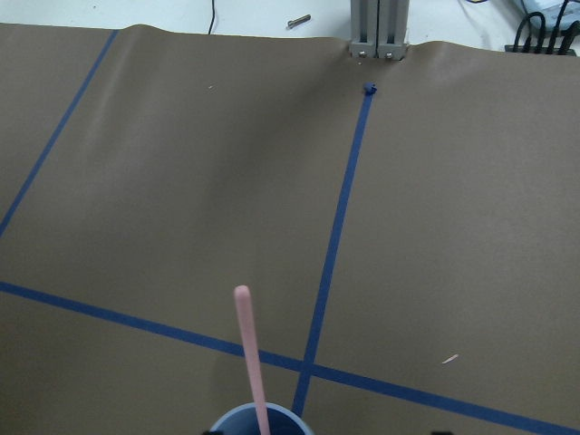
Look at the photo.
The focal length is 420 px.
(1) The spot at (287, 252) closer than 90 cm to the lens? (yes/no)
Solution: Yes
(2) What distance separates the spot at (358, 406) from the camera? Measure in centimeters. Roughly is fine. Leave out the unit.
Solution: 36
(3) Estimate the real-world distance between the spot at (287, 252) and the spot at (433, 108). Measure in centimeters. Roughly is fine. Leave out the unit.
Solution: 24
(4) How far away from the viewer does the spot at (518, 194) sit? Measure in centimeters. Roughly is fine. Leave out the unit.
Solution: 42
